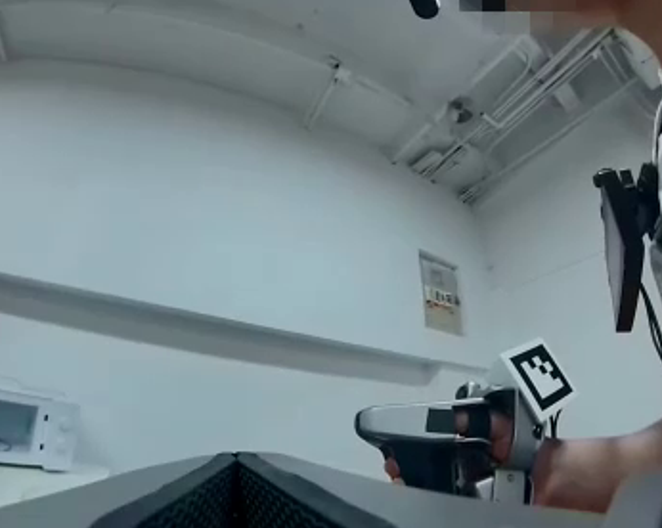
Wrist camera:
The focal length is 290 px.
Query: Not the pixel distance, the real one: how far is the point at x=435, y=150 from the point at x=268, y=519?
A. 1.62 m
B. 2.73 m
C. 4.60 m
Result: B.
Query: Not the pixel distance, the real one: how far is the point at x=194, y=253 from the point at x=439, y=301?
A. 1.65 m
B. 2.56 m
Result: A.
Query: Not the pixel distance, the real one: how far is the point at x=414, y=469 from the point at x=54, y=335?
A. 1.44 m
B. 0.77 m
Result: A.
